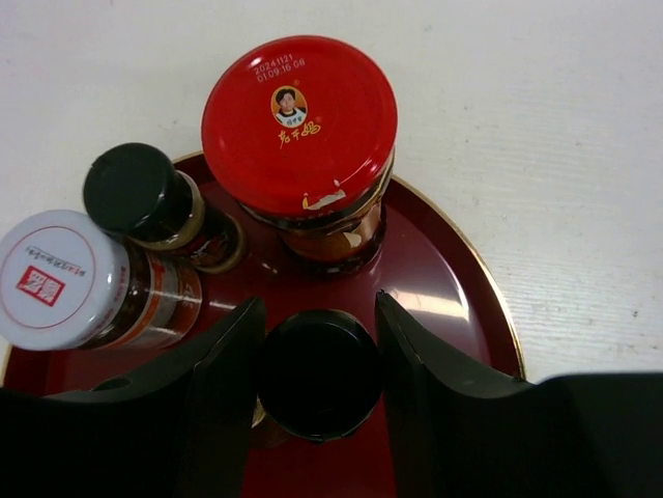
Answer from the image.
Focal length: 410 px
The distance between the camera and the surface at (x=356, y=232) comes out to 7 inches.
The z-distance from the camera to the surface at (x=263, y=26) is 12 inches.
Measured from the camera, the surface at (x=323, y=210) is 5 inches away.
